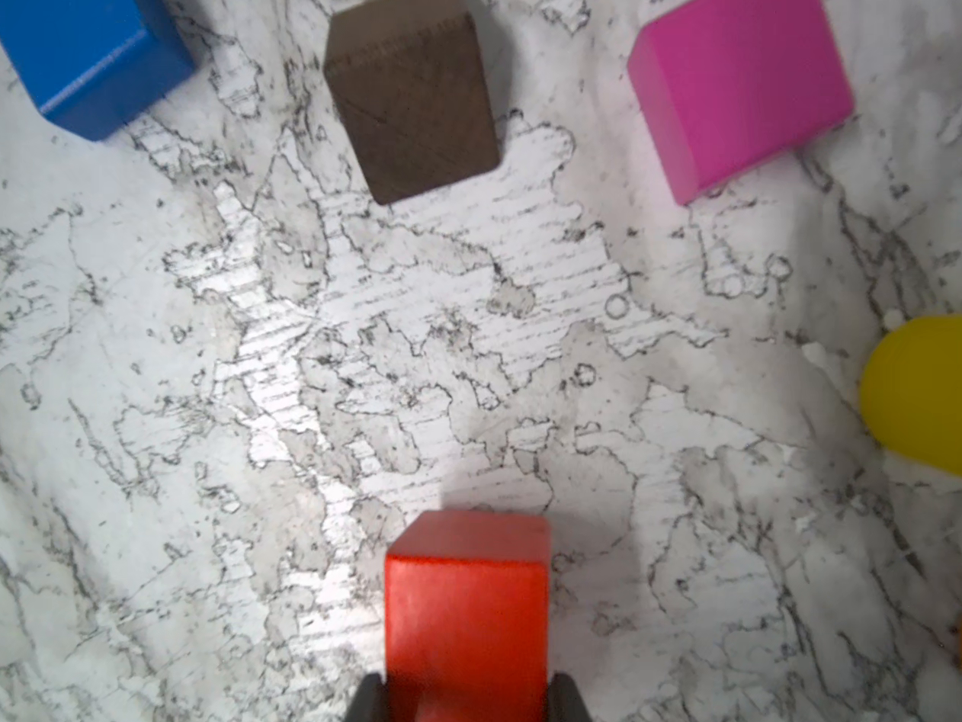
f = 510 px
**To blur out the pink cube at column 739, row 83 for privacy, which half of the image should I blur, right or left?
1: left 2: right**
2: right

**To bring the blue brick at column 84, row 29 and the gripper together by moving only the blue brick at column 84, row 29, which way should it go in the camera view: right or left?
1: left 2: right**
2: right

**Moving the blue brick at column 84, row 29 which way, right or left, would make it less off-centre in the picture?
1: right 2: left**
1: right

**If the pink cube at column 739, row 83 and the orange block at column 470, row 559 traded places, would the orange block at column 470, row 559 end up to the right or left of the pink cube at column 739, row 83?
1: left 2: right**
2: right

